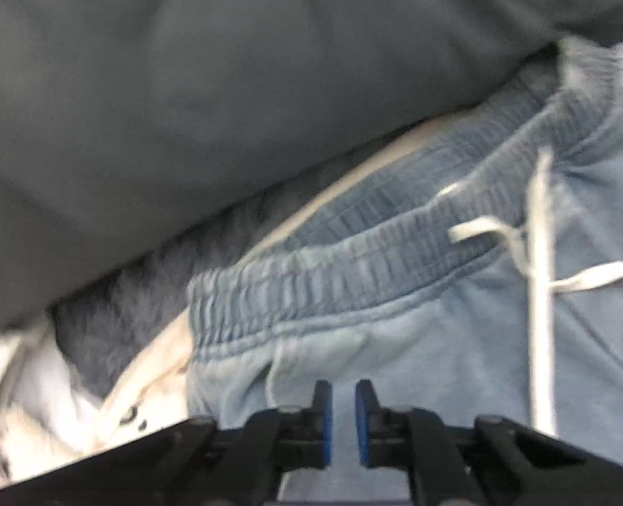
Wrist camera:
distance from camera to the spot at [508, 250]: 20.1 cm
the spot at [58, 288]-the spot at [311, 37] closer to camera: the spot at [311, 37]
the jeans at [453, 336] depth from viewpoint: 19.8 cm
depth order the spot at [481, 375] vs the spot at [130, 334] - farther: the spot at [130, 334]
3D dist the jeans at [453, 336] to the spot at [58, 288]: 21.0 cm
